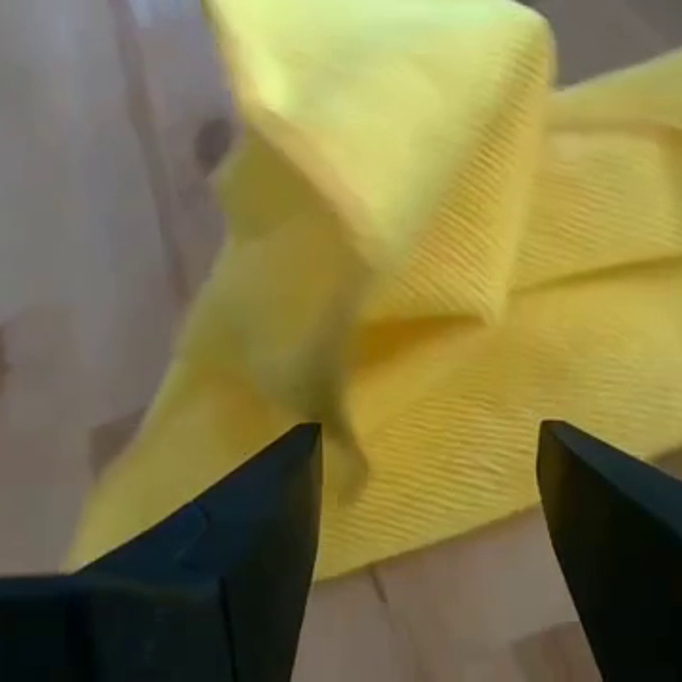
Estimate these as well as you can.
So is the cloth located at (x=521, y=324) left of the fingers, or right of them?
right
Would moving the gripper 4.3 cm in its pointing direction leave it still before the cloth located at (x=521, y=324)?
yes
